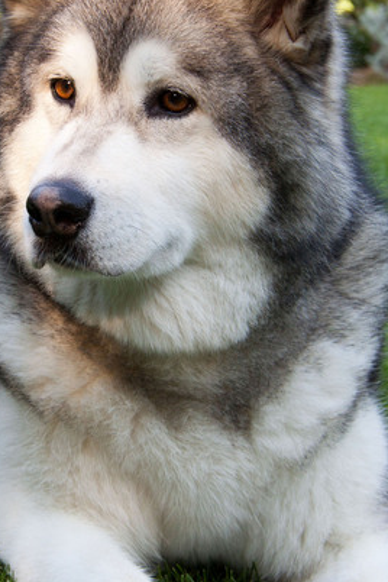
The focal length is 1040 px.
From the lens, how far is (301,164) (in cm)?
237

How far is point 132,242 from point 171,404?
1.53 feet

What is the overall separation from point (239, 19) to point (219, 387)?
854 millimetres

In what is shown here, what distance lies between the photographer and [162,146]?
2.25 metres

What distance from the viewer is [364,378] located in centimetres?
261

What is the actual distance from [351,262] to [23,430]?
92cm

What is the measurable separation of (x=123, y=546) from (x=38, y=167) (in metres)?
0.92

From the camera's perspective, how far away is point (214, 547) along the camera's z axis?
2.55 meters

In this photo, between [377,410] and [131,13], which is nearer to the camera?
[131,13]

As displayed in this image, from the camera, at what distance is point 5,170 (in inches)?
98.5

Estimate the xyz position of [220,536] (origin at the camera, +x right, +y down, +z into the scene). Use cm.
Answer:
(6, 59, 250)

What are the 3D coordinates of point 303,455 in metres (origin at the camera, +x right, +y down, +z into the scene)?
(0.26, 0.39, 2.44)

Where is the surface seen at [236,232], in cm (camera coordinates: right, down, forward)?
(10, -13, 233)

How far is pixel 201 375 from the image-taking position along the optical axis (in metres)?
2.45

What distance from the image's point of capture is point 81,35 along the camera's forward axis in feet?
7.76

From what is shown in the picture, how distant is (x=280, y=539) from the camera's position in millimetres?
2496

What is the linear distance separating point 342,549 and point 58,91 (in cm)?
128

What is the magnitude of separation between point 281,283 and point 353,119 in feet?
2.30

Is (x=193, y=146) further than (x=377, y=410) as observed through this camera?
No

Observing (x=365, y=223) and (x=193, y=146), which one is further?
(x=365, y=223)

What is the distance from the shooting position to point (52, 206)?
206 cm
